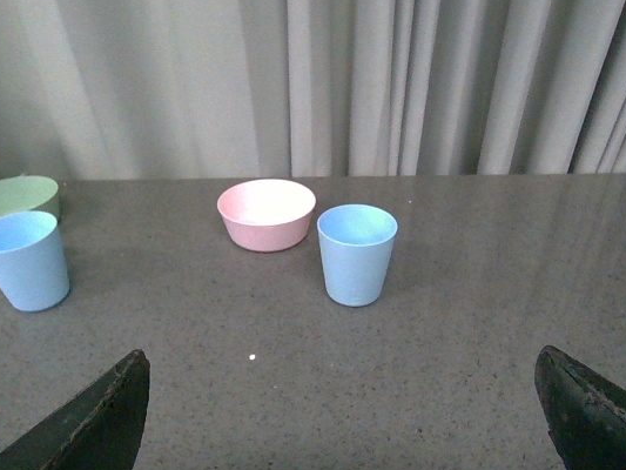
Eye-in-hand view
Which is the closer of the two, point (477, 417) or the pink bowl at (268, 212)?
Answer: point (477, 417)
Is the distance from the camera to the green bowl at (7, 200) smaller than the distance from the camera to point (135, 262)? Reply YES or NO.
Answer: NO
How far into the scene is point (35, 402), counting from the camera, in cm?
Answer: 36.6 cm
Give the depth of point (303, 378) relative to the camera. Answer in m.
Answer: 0.392 m
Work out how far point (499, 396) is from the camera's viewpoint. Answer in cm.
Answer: 37.7 cm
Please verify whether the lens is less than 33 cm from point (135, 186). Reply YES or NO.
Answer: NO
